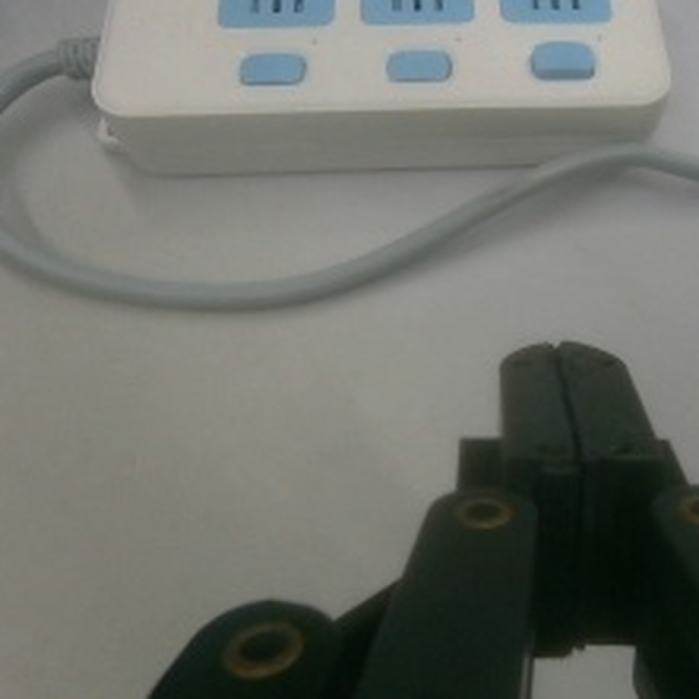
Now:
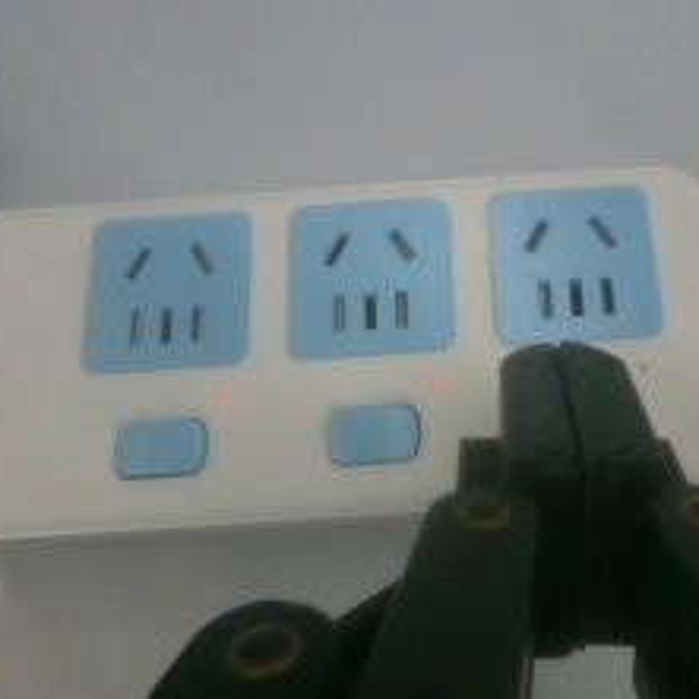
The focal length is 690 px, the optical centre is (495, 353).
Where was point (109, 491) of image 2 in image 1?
[237, 91]
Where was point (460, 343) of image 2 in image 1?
[477, 19]
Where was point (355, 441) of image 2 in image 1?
[407, 69]
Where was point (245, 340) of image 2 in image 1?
[332, 13]
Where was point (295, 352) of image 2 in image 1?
[367, 21]
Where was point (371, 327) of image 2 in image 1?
[418, 10]
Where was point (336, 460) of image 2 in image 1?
[394, 78]
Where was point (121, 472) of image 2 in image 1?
[245, 81]
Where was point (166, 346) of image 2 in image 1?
[276, 14]
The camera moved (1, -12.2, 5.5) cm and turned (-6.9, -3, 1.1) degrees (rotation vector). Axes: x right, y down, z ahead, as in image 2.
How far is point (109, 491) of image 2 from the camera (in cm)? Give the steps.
In image 1: (237, 91)
Lens distortion: small
Corrected for the turn = (237, 91) rotated by (6.9, 3, -1.1) degrees = (259, 2)
Shift in y = 2 - 491 = -489 px
Pixels from centre = 2 - 353 = -351 px
Depth = (focal length * move down - pixels from centre * move ahead) / shift = (690 * (-12.2) - (-351) * 5.5) / (-489) = (-8418 - (-1930.5)) / (-489) = -6487.5 / (-489) = 13.3 cm
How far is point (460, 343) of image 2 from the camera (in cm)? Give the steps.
In image 1: (477, 19)
Lens distortion: small
Corrected for the turn = (477, 19) rotated by (6.9, 3, -1.1) degrees = (505, -90)
Shift in y = -90 - 343 = -433 px
Pixels from centre = -90 - 353 = -443 px
Depth = (focal length * move down - pixels from centre * move ahead) / shift = (690 * (-12.2) - (-443) * 5.5) / (-433) = (-8418 - (-2436.5)) / (-433) = -5981.5 / (-433) = 13.8 cm
